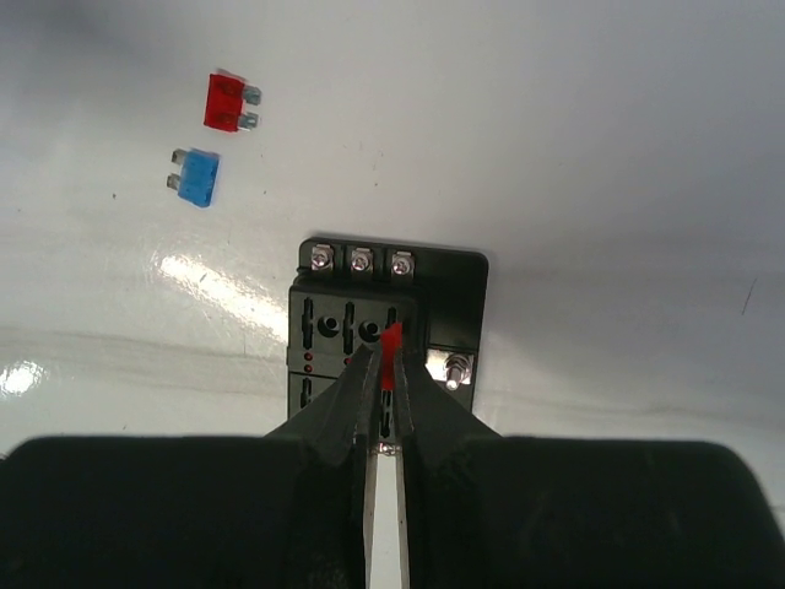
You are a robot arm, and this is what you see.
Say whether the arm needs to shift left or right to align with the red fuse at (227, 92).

left

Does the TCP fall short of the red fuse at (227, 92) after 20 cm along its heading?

No.

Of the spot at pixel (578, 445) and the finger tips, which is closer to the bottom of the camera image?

The spot at pixel (578, 445).

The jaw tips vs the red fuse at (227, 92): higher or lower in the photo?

Lower.

